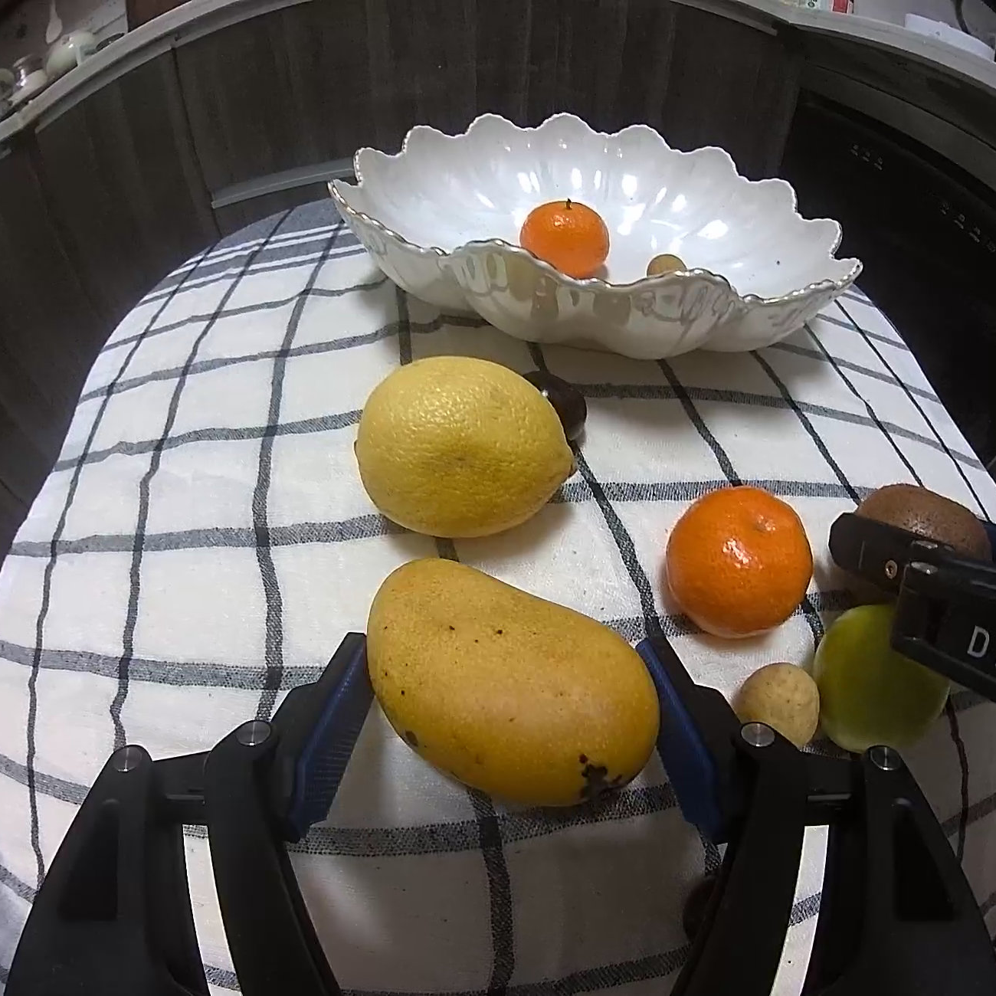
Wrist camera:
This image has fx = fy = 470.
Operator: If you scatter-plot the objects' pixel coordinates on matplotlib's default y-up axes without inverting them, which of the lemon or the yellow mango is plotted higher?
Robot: the yellow mango
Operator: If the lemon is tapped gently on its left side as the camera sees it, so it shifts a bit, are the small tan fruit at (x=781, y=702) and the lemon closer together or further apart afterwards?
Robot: closer together
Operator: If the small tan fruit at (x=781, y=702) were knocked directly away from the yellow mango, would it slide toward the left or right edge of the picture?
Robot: right
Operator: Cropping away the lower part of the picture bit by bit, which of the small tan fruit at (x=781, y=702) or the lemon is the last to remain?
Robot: the lemon
